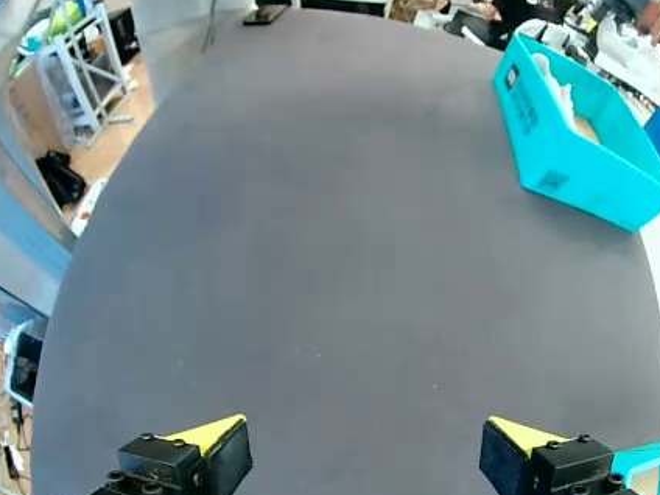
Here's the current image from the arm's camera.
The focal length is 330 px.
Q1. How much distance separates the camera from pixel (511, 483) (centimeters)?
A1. 6.5

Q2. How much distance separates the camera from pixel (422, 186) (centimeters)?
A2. 43.8

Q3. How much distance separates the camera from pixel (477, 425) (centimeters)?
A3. 28.5

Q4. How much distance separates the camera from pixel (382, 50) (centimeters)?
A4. 64.2

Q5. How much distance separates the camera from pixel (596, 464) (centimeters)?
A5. 4.5

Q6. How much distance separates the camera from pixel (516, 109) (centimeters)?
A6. 50.1

